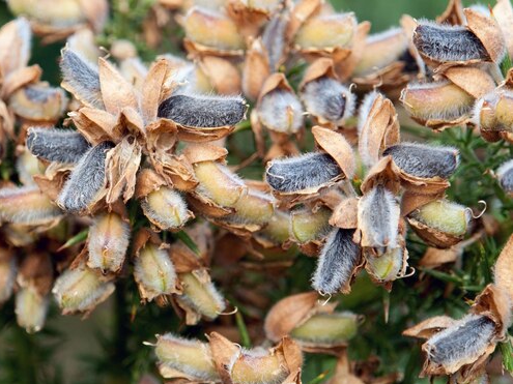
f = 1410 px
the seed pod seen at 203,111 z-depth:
25 cm
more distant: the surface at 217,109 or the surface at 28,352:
the surface at 28,352
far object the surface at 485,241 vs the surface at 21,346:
the surface at 21,346
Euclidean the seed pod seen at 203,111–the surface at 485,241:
7 cm
